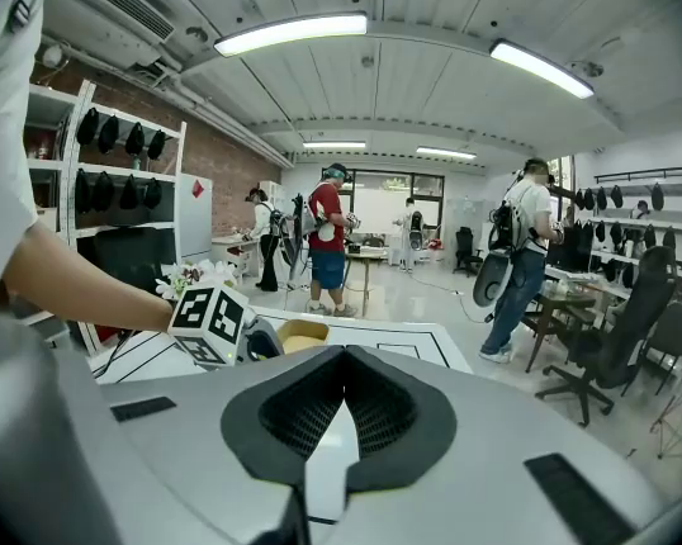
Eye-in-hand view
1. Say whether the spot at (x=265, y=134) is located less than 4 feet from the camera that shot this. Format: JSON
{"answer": false}
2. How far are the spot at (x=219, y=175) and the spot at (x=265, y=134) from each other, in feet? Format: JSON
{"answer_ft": 4.5}
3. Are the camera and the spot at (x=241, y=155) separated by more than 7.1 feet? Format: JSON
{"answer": true}
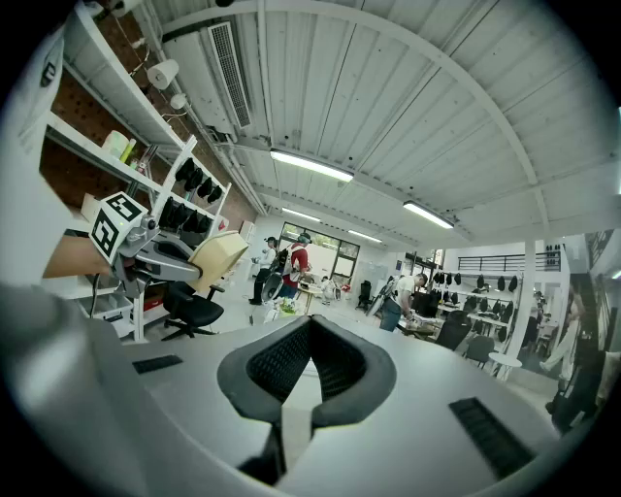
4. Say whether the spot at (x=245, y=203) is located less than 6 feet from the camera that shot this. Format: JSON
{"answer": false}
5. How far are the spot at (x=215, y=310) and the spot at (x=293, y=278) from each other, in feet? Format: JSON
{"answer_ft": 4.4}
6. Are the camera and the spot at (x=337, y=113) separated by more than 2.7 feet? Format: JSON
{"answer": true}
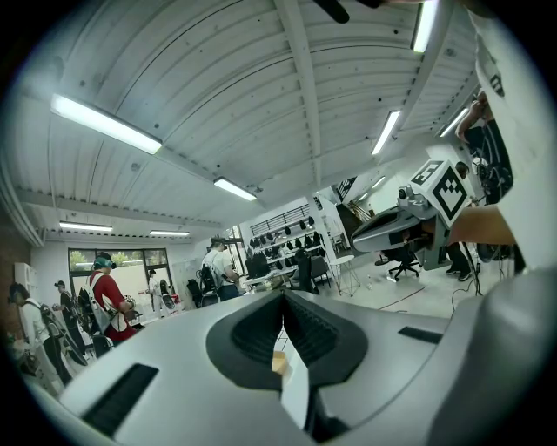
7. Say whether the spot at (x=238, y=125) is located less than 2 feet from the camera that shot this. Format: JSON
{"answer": false}
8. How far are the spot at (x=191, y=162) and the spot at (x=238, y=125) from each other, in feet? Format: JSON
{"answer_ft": 3.1}
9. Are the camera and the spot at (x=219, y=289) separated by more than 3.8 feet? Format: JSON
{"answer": true}
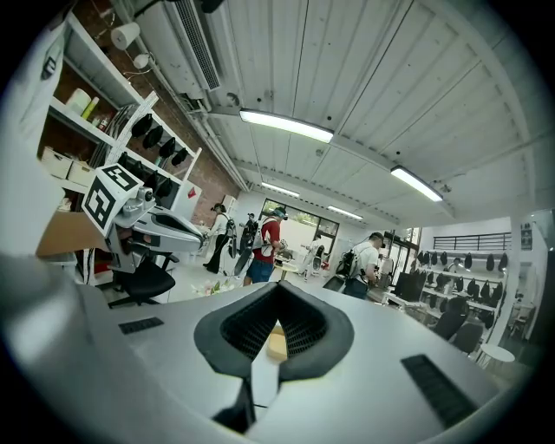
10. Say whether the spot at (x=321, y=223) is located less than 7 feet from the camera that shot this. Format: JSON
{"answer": false}
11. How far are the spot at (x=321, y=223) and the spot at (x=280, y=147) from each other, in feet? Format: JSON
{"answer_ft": 10.0}
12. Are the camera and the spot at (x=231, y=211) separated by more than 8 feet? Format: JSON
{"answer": true}
